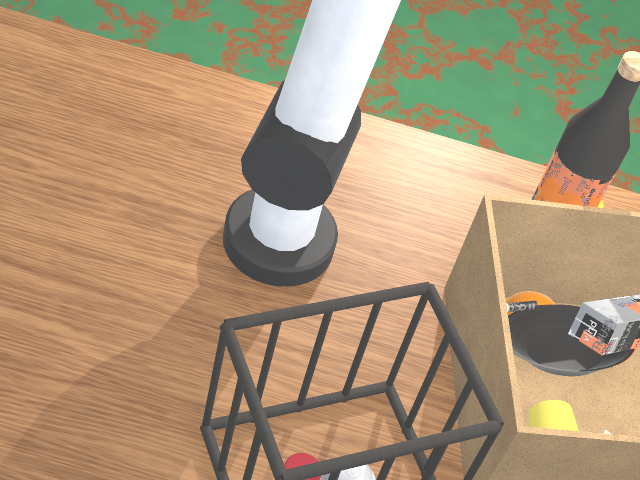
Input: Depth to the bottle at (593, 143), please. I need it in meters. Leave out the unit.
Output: 1.32
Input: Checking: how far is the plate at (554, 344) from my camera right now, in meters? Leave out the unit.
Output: 1.27
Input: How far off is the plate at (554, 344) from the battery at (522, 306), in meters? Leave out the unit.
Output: 0.06
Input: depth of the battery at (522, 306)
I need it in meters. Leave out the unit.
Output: 1.29
